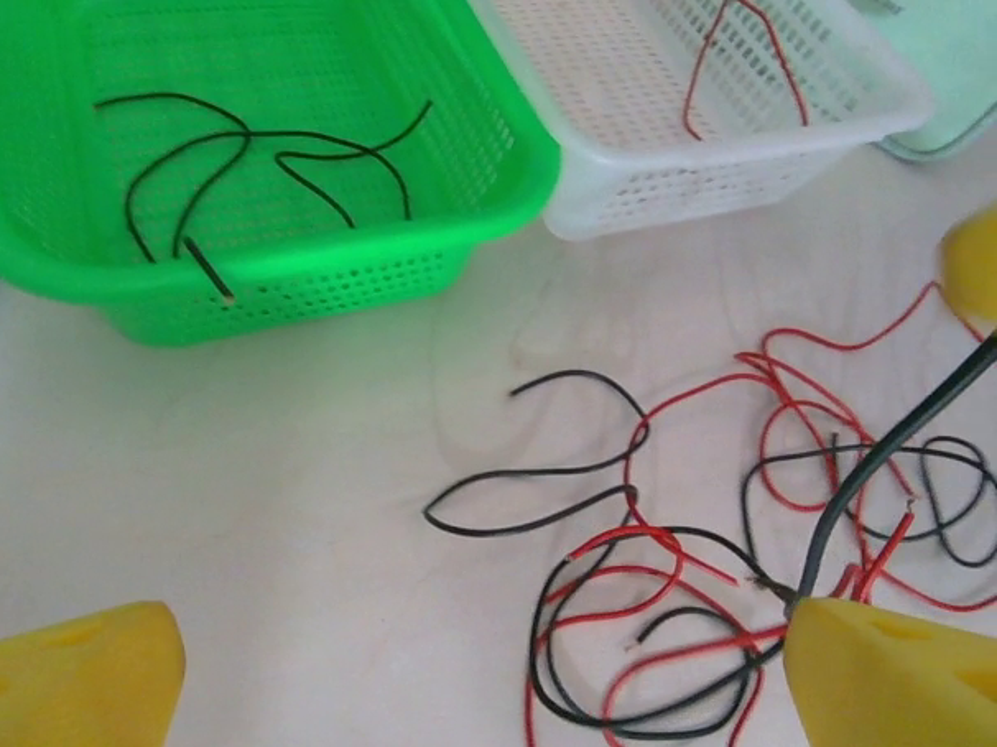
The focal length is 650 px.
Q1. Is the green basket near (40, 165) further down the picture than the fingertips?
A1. no

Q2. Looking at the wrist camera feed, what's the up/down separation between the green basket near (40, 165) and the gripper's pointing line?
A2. up 3.8 cm

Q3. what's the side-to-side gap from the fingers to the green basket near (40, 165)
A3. left 21.0 cm

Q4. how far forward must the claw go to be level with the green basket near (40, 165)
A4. 25.3 cm

